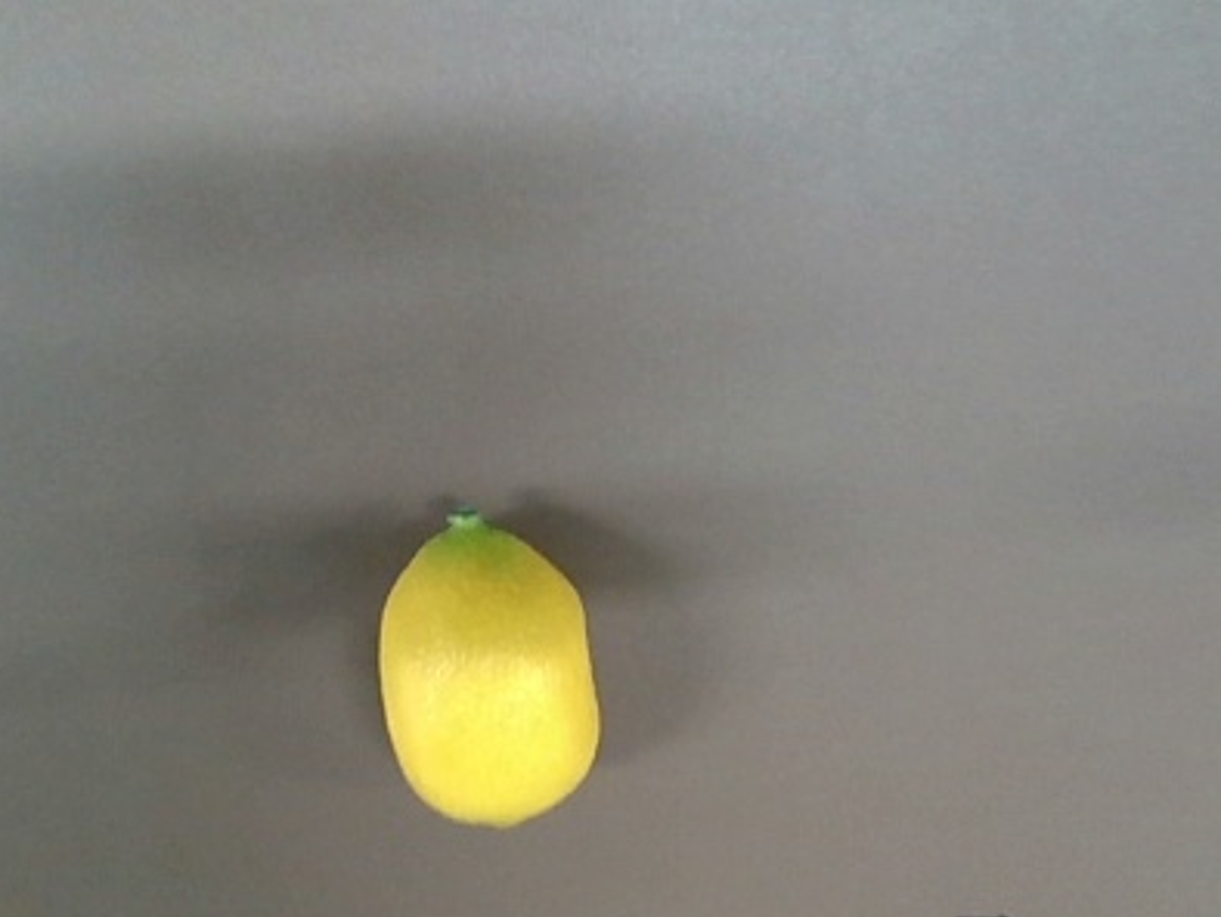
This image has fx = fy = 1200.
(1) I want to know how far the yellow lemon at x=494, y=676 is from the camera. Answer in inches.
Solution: approximately 12.3 in
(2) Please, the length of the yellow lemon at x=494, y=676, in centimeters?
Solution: approximately 8.9 cm
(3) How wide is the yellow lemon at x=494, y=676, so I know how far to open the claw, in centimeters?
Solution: approximately 5.7 cm
